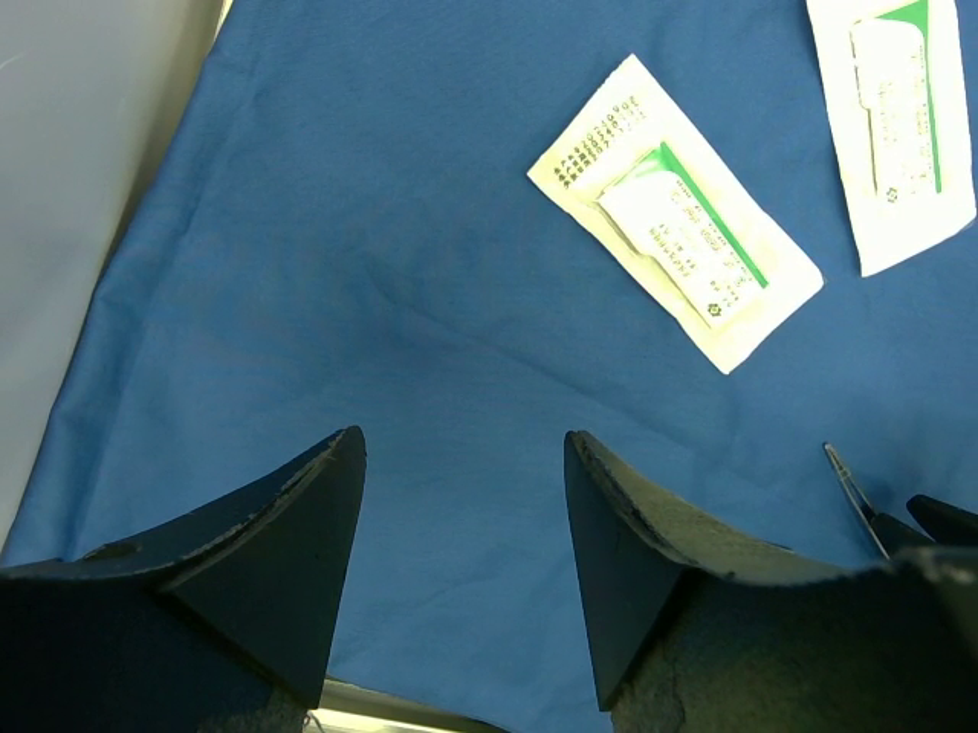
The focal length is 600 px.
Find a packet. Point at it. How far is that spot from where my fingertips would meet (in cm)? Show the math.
Where the fingertips would meet: at (465, 442), depth ~ 14.9 cm
Packet: at (633, 171), depth ~ 24.2 cm
Forward = object depth - fingertip depth = 24.2 - 14.9 = 9.3 cm
Right of the fingertips ~ 6.5 cm
Down from the fingertips ~ -9.9 cm
Distance = sqrt(forward**2 + right**2 + down**2) = sqrt(9.3**2 + 6.5**2 + (-9.9)**2) = 15.1 cm
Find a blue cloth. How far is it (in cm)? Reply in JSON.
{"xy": [344, 255], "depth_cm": 24.0}
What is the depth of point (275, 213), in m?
0.232
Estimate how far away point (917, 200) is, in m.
0.262
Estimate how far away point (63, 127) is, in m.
0.180
